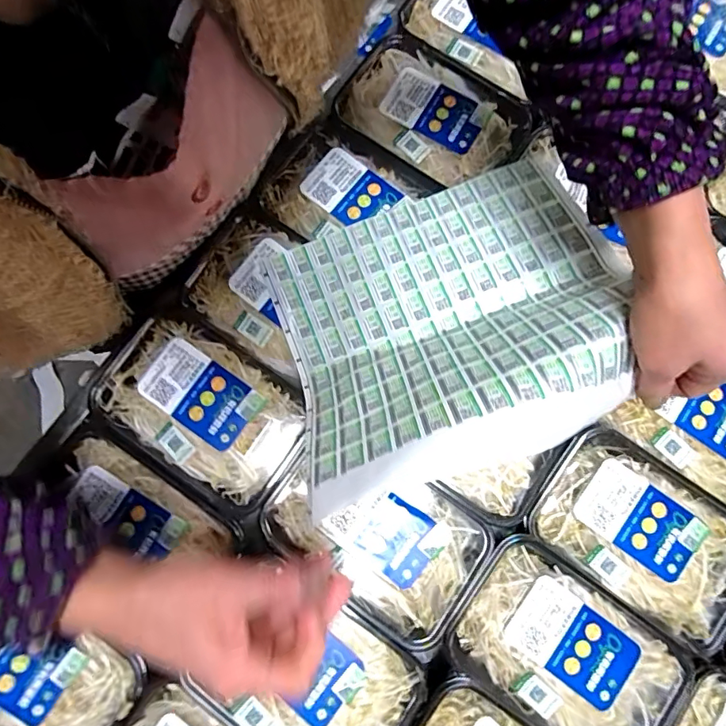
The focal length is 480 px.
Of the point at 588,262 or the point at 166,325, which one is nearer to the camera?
the point at 588,262

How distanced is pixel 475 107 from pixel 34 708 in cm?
64.6

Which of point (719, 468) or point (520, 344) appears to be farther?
point (719, 468)

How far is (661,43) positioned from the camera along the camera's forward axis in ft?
0.815

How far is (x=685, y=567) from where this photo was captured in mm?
398

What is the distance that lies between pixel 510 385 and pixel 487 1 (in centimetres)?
22.7

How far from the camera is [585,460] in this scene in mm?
424

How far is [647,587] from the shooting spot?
0.397 meters

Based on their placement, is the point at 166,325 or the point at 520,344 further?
the point at 166,325

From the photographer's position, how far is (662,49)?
0.250 meters

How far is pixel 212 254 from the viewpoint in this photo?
44.6 cm

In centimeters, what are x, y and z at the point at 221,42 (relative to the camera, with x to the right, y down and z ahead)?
(-7.0, -15.9, 23.6)

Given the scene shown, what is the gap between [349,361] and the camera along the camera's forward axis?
0.416 meters

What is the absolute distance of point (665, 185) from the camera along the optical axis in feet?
0.856

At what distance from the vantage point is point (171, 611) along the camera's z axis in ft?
0.798

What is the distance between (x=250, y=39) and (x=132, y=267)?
0.503ft

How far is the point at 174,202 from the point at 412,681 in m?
0.388

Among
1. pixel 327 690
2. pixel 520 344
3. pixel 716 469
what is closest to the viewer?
pixel 520 344

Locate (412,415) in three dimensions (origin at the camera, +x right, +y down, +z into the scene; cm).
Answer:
(3.3, 3.5, 32.0)

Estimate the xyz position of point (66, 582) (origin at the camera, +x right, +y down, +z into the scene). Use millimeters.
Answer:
(-152, 113, 244)

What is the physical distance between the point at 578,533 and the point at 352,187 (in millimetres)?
373

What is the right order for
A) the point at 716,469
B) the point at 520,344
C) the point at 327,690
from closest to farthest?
the point at 520,344 → the point at 327,690 → the point at 716,469

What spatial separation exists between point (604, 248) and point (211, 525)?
40.0 centimetres
